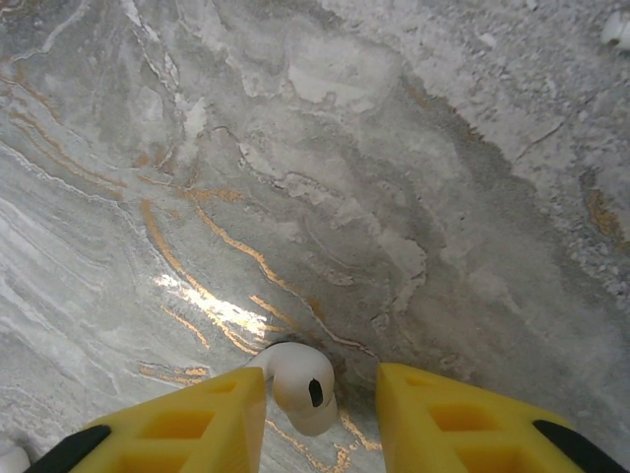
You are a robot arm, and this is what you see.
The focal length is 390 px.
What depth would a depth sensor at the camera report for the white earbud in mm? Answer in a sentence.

The distance between the lens and the white earbud is 84 millimeters.

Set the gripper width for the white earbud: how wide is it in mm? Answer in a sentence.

A grasp on the white earbud requires a jaw opening of about 15 millimeters.

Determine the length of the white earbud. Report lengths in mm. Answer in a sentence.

A ruler laid along the white earbud would read about 24 millimeters.

